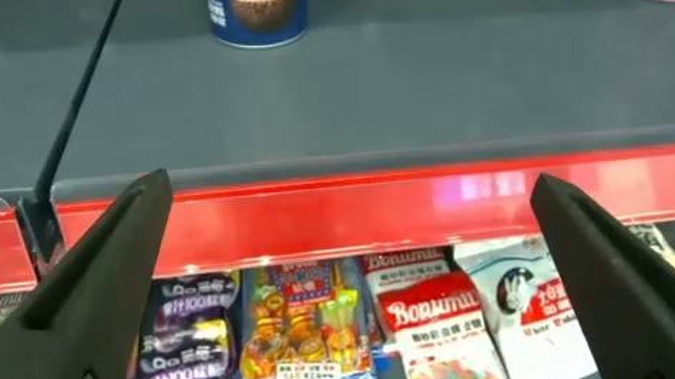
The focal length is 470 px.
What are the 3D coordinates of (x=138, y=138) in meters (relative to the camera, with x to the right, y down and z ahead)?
(-0.098, -0.025, 0.226)

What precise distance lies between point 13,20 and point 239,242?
10.03 inches

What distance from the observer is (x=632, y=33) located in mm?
316

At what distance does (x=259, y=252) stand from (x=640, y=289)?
163mm

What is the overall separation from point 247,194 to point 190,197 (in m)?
0.025

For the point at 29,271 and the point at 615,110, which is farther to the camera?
the point at 615,110

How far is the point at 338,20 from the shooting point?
12.73 inches

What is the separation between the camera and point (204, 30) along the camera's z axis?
0.312 m

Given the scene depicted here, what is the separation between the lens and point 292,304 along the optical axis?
0.569 m

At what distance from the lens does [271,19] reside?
282 mm

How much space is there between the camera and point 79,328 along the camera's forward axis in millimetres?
75

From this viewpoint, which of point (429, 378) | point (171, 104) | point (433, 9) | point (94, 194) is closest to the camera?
point (94, 194)

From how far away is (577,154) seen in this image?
0.232 meters

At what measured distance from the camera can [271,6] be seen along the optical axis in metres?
0.277

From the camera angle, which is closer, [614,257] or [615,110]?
[614,257]

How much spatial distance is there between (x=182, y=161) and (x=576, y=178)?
189mm

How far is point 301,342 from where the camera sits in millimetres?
538

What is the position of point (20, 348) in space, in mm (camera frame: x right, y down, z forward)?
(-50, 25, 70)

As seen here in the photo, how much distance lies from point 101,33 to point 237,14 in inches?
4.02

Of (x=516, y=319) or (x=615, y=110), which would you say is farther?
(x=516, y=319)

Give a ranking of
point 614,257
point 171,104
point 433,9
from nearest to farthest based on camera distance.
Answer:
point 614,257, point 171,104, point 433,9

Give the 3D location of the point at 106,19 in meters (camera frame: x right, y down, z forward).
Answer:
(-0.163, -0.119, 0.325)

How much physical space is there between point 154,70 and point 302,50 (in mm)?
90
